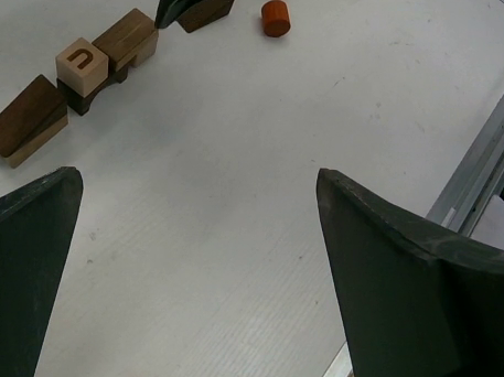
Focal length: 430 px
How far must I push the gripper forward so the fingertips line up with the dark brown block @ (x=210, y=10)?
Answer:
12.2 inches
